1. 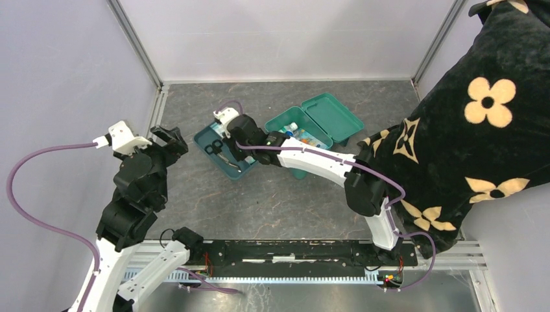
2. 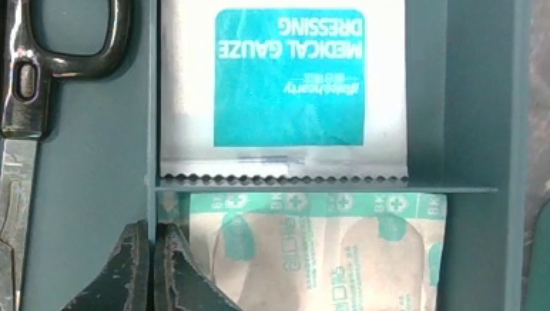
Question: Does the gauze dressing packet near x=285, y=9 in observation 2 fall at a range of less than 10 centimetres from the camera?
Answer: No

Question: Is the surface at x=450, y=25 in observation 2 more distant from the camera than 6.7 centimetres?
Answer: Yes

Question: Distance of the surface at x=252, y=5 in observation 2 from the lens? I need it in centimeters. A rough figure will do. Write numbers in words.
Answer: Fourteen centimetres

